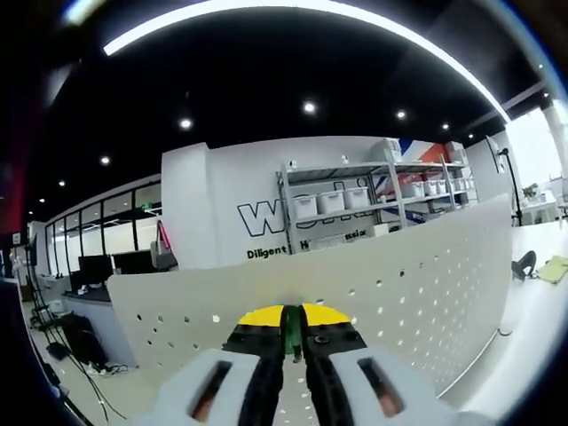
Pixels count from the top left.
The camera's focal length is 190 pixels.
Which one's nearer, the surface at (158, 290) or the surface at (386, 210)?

the surface at (158, 290)

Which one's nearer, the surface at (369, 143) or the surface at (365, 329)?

the surface at (365, 329)

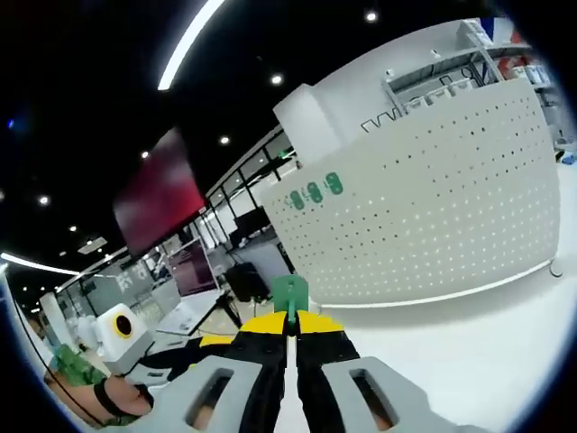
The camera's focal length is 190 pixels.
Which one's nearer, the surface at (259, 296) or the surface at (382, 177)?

the surface at (382, 177)

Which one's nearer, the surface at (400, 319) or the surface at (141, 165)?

the surface at (400, 319)

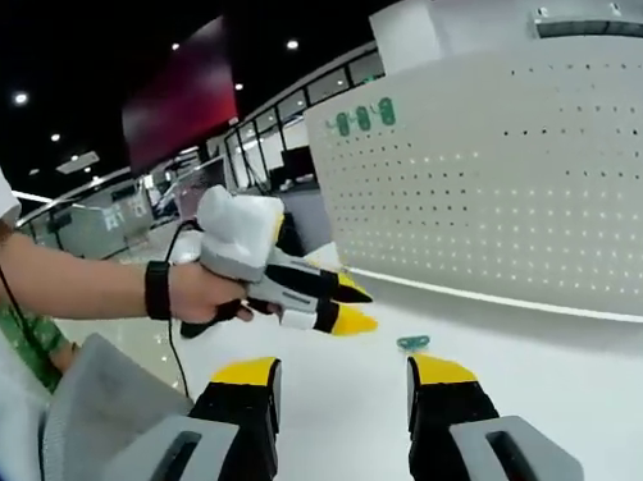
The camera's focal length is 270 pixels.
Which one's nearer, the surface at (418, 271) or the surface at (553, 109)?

the surface at (553, 109)

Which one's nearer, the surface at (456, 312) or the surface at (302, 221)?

the surface at (456, 312)

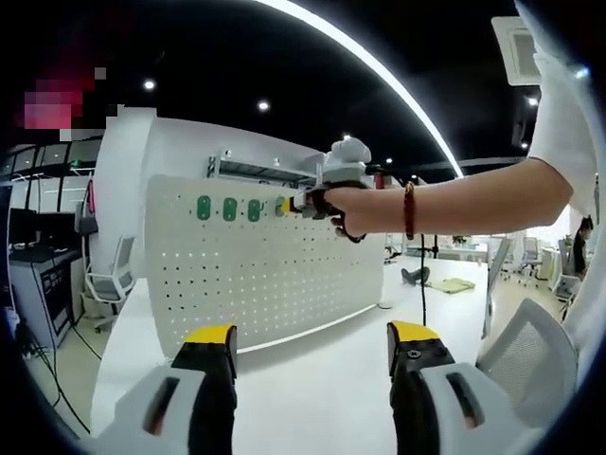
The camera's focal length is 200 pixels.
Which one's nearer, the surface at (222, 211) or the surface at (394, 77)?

the surface at (222, 211)

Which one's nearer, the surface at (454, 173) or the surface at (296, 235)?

the surface at (296, 235)

